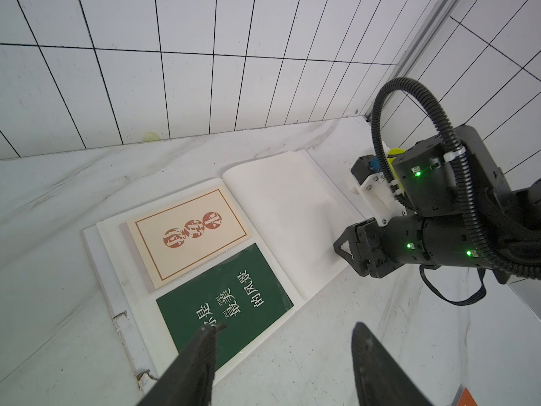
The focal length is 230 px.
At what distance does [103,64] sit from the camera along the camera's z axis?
315 millimetres

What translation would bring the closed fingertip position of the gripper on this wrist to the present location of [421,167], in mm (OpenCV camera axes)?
(128, -79, 98)

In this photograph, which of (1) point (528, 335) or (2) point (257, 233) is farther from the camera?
(1) point (528, 335)

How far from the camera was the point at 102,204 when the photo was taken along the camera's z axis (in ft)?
1.044

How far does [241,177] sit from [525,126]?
1.877 feet

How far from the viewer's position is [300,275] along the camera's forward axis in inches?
13.26

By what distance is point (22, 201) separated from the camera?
11.55 inches

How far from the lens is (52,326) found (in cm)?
23.9

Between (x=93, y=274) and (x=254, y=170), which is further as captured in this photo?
(x=254, y=170)

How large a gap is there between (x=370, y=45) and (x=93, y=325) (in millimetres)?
670

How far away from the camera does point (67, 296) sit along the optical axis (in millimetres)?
255

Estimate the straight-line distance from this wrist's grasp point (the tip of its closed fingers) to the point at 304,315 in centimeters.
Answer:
24.6

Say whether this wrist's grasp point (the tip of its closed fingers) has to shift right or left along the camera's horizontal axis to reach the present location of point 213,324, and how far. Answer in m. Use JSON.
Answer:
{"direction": "left", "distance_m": 0.071}

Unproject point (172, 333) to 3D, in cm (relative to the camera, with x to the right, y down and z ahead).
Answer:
(-11.0, 13.8, 26.0)

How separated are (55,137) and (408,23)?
72.5cm

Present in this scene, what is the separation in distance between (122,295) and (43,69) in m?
0.280

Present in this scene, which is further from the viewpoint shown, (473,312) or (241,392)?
(473,312)

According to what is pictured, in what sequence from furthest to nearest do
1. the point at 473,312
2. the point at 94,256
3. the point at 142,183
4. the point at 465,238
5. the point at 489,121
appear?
the point at 489,121
the point at 473,312
the point at 142,183
the point at 94,256
the point at 465,238

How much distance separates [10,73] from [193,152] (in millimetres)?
225

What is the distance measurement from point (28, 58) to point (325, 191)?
45.6 cm

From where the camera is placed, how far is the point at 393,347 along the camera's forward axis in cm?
32.7

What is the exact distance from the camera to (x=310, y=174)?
1.514 ft

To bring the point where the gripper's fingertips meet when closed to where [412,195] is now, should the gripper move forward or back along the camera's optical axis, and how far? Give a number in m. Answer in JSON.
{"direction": "forward", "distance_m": 0.116}

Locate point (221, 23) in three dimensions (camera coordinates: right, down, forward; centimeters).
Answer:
(-7.3, -25.1, 34.2)

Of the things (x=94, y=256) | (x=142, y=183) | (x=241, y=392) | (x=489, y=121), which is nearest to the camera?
(x=241, y=392)

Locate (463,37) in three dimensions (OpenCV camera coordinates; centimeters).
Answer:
(42.7, -34.3, 49.2)

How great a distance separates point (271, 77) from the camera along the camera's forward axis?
1.491ft
